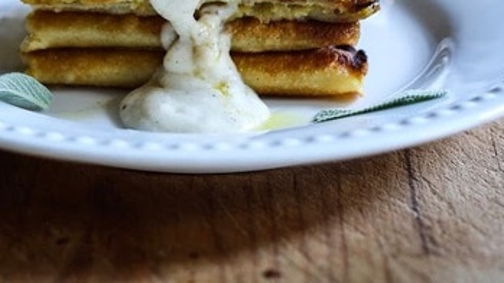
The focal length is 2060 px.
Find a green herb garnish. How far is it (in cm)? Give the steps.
Position in the image: (380, 106)
Opposite edges: (314, 119), (445, 91)
Size in pixels = √((445 - 314)² + (119 - 91)²) = 134 px
Real size ≈ 3.6 cm
Depth = focal length · real size / size in pixels = 2060 · 3.6 / 134 = 55.3 cm
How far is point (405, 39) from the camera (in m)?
0.63
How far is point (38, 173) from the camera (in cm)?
56.4
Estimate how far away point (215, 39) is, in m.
0.58
